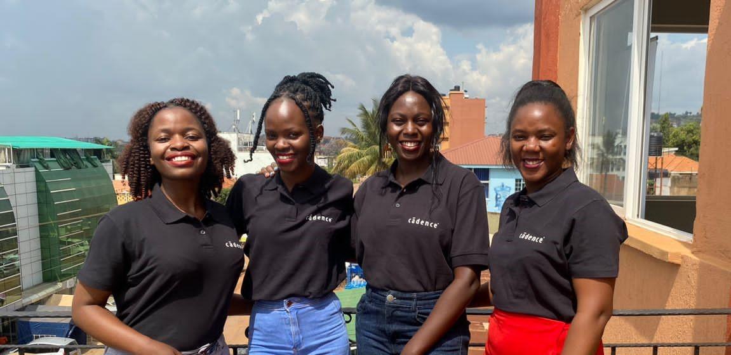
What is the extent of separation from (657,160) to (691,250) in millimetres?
2913

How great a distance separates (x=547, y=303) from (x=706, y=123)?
233 centimetres

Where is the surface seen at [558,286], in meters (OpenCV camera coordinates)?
(0.68, 0.38, 1.64)

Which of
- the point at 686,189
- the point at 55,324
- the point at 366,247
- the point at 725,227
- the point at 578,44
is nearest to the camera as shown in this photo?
the point at 366,247

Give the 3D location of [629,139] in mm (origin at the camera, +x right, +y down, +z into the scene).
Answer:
(2409, -345, 4270)

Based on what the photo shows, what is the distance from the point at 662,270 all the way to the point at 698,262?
0.50 m

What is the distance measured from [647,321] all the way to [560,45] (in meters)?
3.40

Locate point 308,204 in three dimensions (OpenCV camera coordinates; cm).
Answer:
(-26, 12, 215)

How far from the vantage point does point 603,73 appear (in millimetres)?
4961

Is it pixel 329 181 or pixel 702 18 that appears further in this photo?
pixel 702 18

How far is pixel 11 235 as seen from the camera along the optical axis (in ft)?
78.2

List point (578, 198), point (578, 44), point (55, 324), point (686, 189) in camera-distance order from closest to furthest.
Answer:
point (578, 198) < point (578, 44) < point (686, 189) < point (55, 324)

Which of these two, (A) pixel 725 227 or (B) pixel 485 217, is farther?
(A) pixel 725 227

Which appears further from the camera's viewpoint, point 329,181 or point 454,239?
point 329,181

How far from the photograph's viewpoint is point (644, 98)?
423 cm

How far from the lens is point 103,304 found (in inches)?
67.5

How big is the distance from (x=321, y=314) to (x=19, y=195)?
29565 millimetres

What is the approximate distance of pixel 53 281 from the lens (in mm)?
26672

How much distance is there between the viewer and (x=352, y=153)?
27.4 m

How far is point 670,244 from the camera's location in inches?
139

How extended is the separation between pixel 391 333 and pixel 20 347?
7.74 feet

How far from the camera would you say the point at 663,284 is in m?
3.66

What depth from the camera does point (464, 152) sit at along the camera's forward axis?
32.3 m
